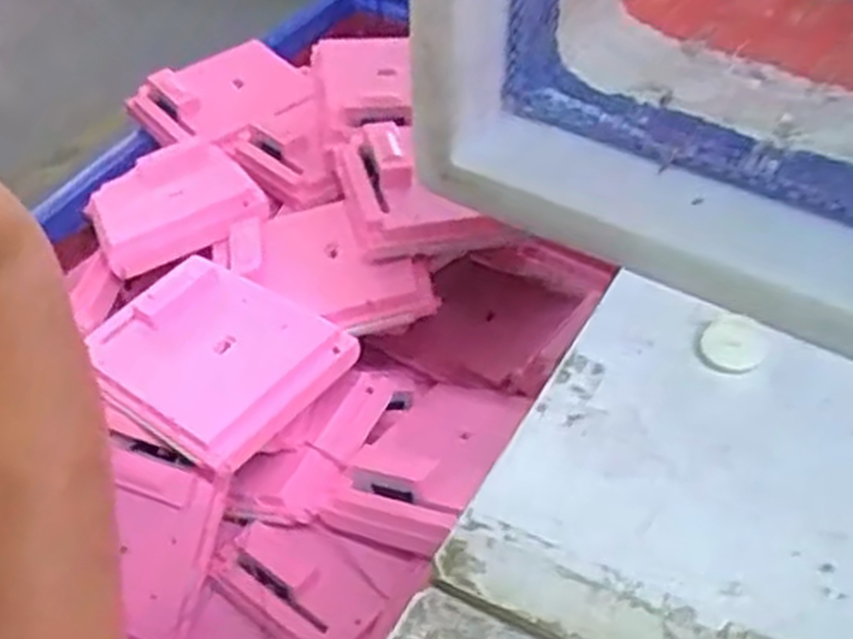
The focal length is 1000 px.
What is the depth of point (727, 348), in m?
0.372
